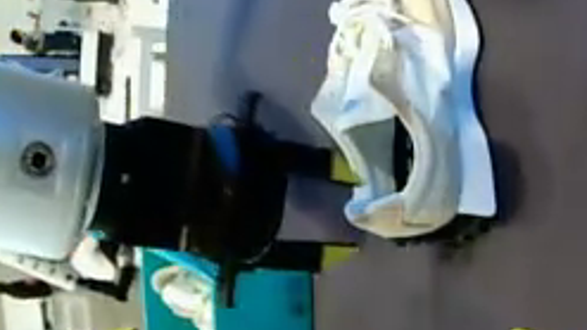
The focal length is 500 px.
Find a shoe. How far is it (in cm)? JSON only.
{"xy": [402, 77], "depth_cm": 39.0}
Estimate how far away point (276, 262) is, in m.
0.34
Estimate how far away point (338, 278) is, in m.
0.59
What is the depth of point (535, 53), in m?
0.38
